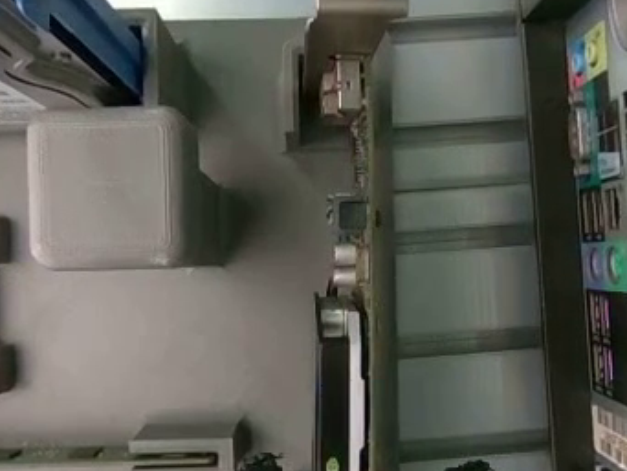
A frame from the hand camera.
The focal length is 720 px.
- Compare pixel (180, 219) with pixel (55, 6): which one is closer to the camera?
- Pretty sure it's pixel (180, 219).
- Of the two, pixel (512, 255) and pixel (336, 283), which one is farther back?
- Pixel (512, 255), by depth.
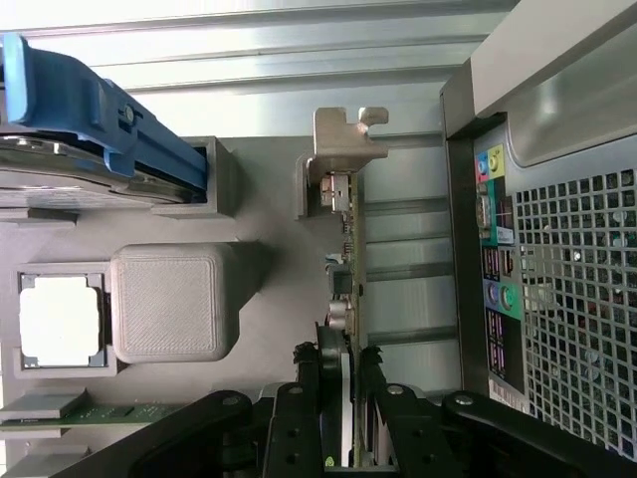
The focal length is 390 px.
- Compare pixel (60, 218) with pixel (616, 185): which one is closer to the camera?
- Pretty sure it's pixel (616, 185).
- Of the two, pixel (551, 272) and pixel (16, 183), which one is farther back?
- Pixel (551, 272), by depth.
